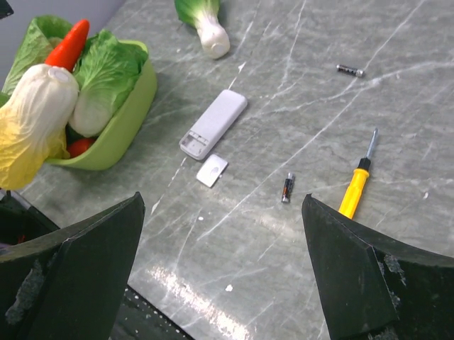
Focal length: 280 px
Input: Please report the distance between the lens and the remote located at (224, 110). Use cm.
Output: Around 46.6 centimeters
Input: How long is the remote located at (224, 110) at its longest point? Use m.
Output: Around 0.132 meters
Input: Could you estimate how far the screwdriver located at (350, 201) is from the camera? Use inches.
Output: Around 13.2 inches
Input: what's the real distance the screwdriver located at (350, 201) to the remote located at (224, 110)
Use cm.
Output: Around 24.5 centimeters
